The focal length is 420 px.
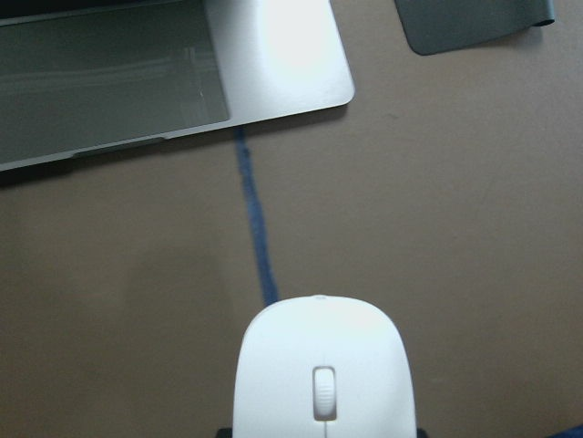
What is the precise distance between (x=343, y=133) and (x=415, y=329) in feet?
0.443

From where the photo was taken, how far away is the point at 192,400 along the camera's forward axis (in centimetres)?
24.5

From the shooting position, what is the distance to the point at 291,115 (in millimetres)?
279

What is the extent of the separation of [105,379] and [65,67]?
0.187m

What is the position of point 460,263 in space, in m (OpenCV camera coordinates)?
(0.113, 0.028, 0.283)

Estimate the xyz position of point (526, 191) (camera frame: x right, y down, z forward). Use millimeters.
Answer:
(164, -21, 296)

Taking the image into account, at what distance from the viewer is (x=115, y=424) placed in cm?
23.7

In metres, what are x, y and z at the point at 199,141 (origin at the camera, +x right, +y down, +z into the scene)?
(-0.058, -0.050, 0.267)

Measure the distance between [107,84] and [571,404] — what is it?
1.201 ft

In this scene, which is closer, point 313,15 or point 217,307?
point 217,307

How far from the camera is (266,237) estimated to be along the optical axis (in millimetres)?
262

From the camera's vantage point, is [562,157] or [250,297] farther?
[562,157]

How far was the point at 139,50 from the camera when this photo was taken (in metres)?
0.267

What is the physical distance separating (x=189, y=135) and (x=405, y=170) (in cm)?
14.2

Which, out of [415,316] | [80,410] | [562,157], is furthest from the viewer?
[562,157]

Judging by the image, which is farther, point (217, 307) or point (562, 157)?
point (562, 157)

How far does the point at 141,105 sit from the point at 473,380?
0.273m

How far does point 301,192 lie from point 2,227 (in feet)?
0.567

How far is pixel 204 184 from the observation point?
259 millimetres

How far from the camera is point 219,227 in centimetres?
25.7

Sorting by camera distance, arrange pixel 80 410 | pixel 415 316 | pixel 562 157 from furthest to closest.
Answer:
1. pixel 562 157
2. pixel 415 316
3. pixel 80 410

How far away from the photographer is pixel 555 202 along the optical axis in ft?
0.988

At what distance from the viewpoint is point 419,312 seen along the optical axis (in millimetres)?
274
